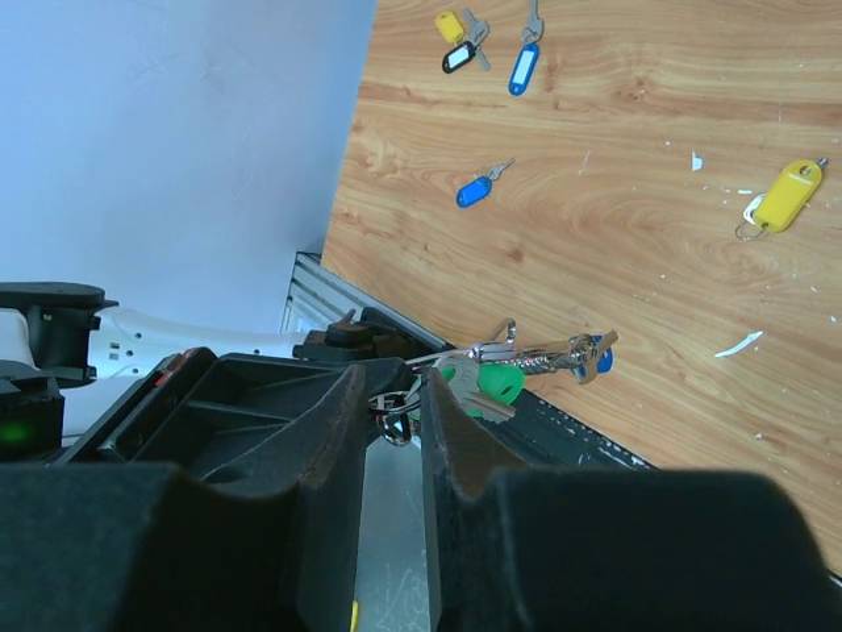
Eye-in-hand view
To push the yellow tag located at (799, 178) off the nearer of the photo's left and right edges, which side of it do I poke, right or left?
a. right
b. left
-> b
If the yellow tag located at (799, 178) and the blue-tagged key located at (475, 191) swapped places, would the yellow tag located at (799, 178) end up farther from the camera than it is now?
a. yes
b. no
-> a
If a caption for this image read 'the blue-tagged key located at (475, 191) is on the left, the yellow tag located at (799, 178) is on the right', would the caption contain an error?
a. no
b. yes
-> a
